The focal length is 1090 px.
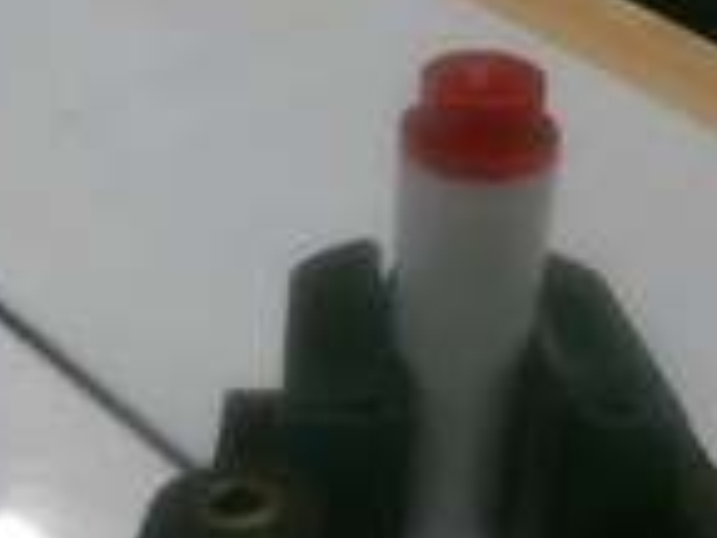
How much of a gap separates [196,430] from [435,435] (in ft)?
0.39

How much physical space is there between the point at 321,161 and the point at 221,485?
20.8 centimetres

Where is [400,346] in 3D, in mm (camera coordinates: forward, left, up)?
(87, -3, -6)

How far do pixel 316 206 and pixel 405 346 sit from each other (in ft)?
0.58

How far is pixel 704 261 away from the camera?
276mm

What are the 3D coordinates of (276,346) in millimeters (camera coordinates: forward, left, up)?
(223, 17, -16)

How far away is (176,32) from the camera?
31.0cm

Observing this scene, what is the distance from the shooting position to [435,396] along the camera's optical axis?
0.09 meters

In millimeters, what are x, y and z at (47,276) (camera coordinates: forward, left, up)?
(225, 65, -2)

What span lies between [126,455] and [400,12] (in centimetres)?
19.9

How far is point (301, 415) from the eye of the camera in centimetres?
7.6

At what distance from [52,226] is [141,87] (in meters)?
0.06

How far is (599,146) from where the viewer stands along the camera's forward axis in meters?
0.31

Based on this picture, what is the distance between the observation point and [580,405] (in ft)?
0.25

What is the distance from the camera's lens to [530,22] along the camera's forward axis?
1.290ft

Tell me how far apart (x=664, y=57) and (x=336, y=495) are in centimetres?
35.1

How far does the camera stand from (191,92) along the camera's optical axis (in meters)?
0.29

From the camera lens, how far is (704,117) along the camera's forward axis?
1.199 ft
